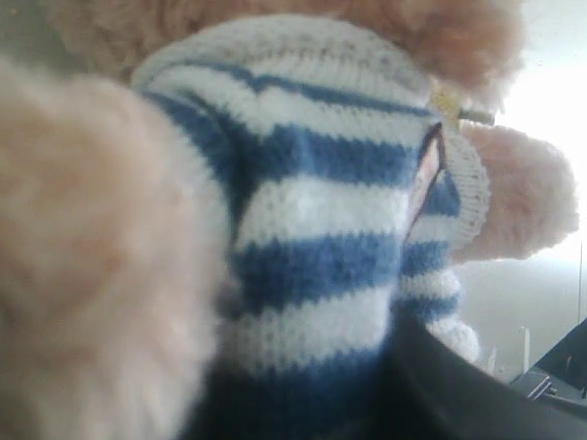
Report the depth value at pixel (569, 119). Use centimeters. Digits only. -> 76.3
Report the depth value at pixel (564, 137). Use centimeters. Digits only. -> 74.2
Report the depth value at pixel (550, 319). Use centimeters. Digits only. -> 69.5
Report the depth value at pixel (552, 287). Use centimeters. Digits only. -> 70.3
Report the depth value at pixel (540, 358). Use centimeters. Digits only. -> 65.8
Report the depth value at pixel (469, 317). Use centimeters. Digits only. -> 47.2
What's the depth to pixel (518, 360), in centimeters? Digits only. -> 58.8
What distance separates pixel (540, 358) from pixel (564, 137), in centimeters? Digits only. -> 32.0
